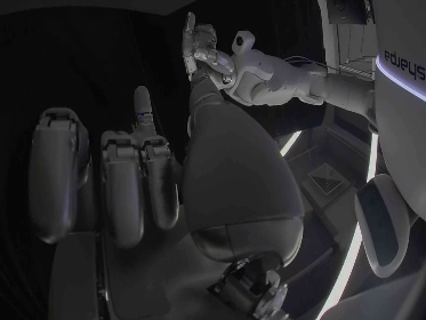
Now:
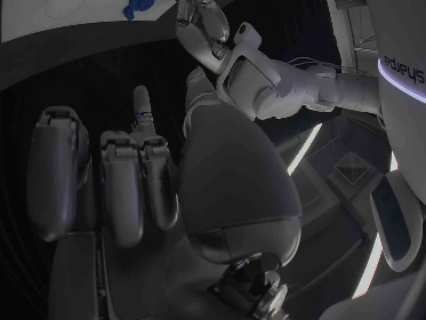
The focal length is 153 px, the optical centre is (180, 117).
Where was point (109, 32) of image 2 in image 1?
out of view
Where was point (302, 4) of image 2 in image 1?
[296, 10]
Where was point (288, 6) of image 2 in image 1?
[282, 9]
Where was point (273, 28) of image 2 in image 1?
[265, 26]
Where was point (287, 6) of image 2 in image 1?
[281, 9]
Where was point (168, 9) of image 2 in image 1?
out of view
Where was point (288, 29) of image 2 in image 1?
[280, 31]
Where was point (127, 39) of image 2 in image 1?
out of view
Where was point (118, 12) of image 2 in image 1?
out of view
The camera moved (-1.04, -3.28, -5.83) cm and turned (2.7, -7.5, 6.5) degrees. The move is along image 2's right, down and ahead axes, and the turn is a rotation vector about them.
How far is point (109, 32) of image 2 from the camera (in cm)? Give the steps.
Match in image 1: out of view, so can't triangulate
Depth by eye ≈ 33.4 cm
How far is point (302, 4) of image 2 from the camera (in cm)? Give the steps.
Match in image 1: (296, 10)
Lens distortion: too large to triangulate
Depth by eye ≈ 94.4 cm
